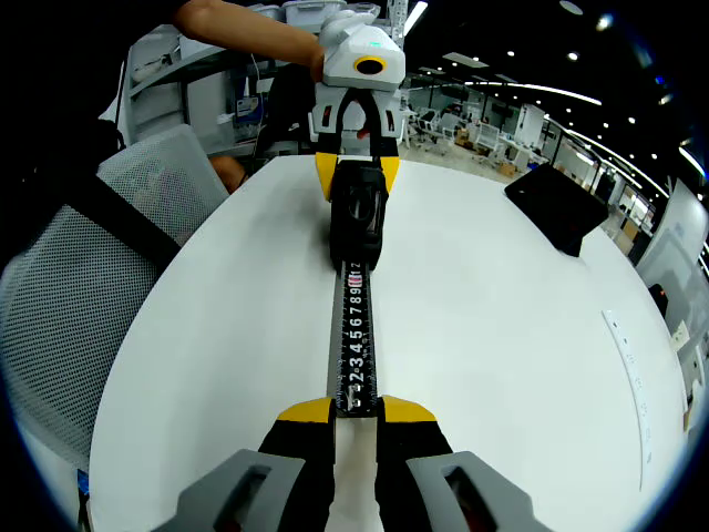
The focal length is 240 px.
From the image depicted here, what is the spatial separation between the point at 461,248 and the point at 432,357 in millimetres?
151

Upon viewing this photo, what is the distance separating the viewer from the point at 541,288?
22.1 cm

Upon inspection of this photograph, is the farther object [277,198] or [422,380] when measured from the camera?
[277,198]

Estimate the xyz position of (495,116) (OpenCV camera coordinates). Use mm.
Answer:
(3032, -3639, 3510)

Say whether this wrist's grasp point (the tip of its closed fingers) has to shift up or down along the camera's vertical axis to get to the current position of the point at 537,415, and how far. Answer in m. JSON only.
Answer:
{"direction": "down", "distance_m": 0.041}

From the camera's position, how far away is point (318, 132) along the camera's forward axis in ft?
0.639

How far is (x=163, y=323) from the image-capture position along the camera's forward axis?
15.0 centimetres

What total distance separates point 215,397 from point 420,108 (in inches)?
219.62

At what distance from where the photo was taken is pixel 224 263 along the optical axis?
20.8 centimetres

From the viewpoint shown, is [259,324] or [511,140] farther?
[511,140]

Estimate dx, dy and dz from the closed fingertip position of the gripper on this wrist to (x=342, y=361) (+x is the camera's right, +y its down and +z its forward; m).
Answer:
(-0.013, -0.014, 0.011)

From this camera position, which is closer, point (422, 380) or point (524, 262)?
point (422, 380)

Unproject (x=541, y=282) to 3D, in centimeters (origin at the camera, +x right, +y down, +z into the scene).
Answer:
(23.2, -0.1, 23.0)

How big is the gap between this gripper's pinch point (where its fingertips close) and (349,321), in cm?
4.8

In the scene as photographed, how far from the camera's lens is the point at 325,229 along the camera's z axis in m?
0.258

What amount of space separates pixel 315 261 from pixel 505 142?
186.27 inches

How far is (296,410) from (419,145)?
426.9 cm

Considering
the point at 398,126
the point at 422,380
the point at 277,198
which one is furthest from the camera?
the point at 277,198

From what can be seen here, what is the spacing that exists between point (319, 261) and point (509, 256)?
236 millimetres

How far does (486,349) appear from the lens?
0.163m

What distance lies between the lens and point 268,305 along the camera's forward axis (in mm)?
178

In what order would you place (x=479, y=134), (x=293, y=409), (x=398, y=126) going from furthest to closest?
(x=479, y=134)
(x=398, y=126)
(x=293, y=409)

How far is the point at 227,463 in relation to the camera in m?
0.045

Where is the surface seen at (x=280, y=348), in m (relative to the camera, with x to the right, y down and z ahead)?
(-0.053, 0.046, 0.152)

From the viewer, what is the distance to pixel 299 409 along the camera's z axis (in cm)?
8.5

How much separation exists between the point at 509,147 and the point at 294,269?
4798mm

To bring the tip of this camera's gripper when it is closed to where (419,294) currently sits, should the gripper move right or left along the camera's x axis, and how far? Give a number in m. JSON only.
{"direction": "right", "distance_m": 0.050}
